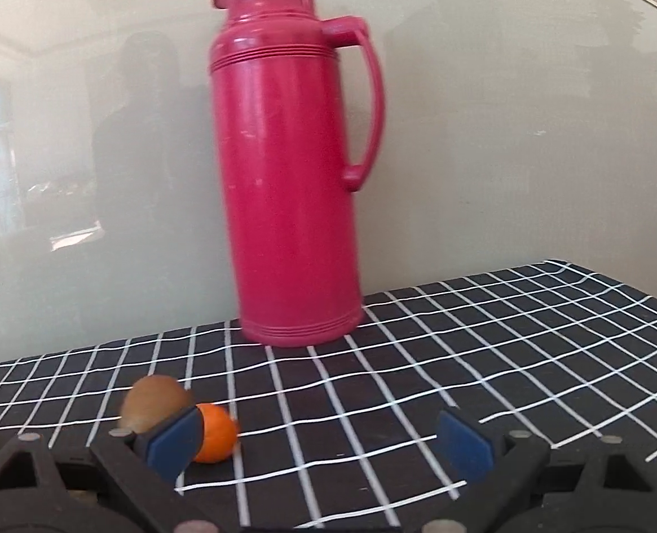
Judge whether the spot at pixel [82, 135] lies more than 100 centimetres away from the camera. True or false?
false
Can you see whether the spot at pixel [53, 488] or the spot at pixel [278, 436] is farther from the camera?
the spot at pixel [278, 436]
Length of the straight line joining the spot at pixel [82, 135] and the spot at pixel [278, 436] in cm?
about 39.5 centimetres
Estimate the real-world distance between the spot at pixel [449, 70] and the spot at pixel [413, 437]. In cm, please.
about 45.6 centimetres
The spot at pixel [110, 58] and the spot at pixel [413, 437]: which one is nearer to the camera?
the spot at pixel [413, 437]
